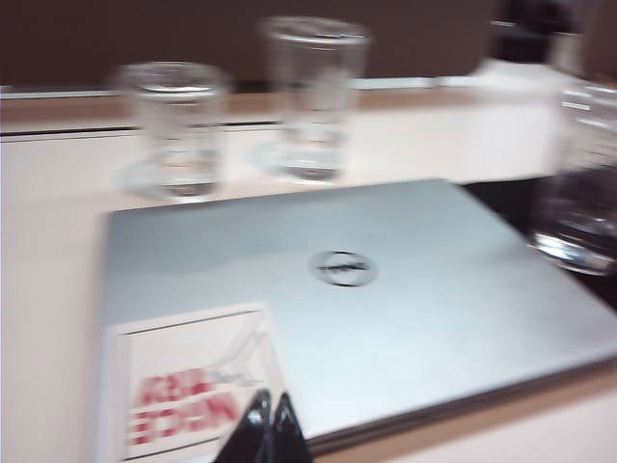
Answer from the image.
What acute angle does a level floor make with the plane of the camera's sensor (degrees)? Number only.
56
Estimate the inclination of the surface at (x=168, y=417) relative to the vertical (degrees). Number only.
89
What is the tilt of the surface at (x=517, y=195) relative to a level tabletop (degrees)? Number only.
1
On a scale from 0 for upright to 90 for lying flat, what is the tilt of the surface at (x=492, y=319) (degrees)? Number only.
89
